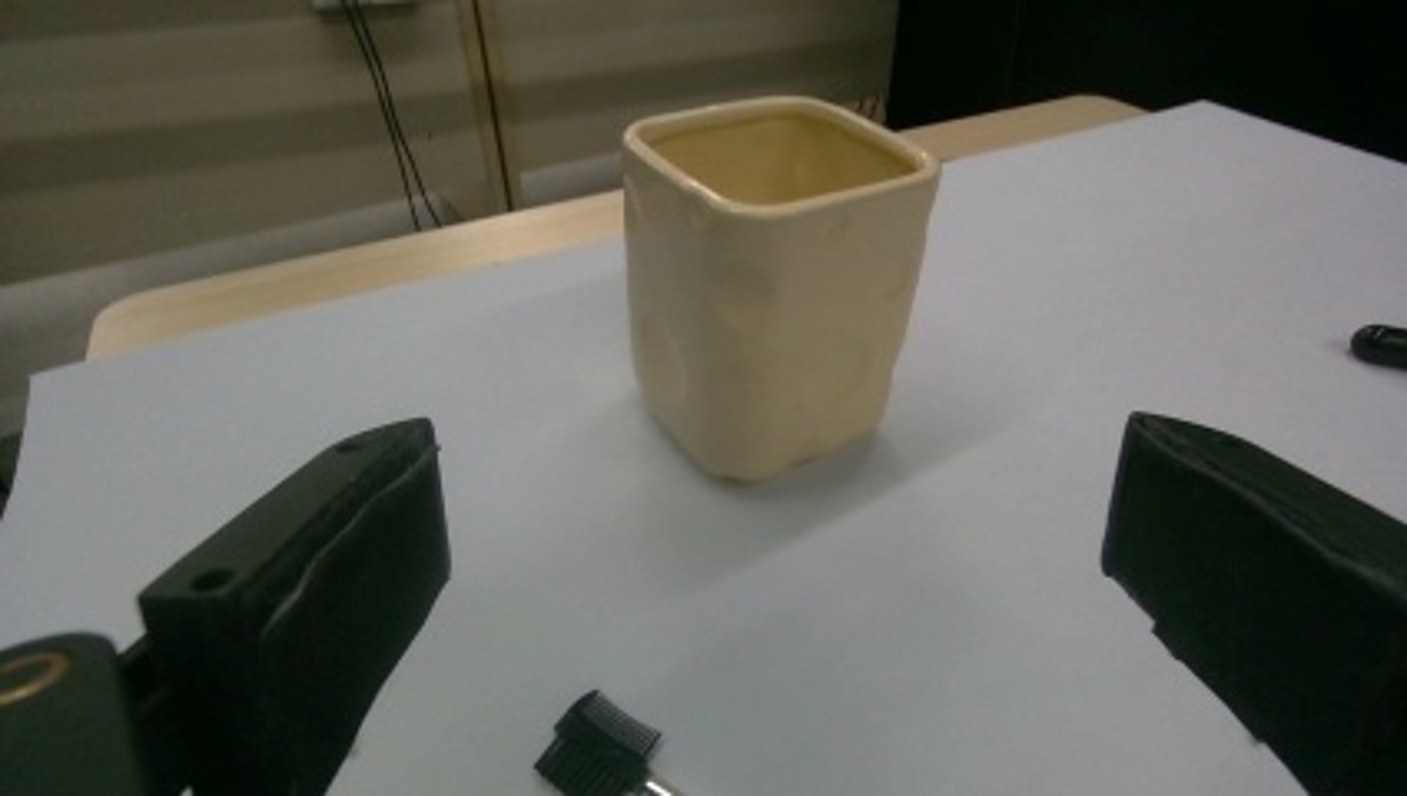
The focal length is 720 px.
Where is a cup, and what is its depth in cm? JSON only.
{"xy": [725, 353], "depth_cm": 22.0}
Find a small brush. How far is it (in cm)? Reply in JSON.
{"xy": [592, 764], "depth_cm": 18.5}
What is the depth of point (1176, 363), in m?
0.325
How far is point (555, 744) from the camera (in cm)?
18.8
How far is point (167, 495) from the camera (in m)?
0.255
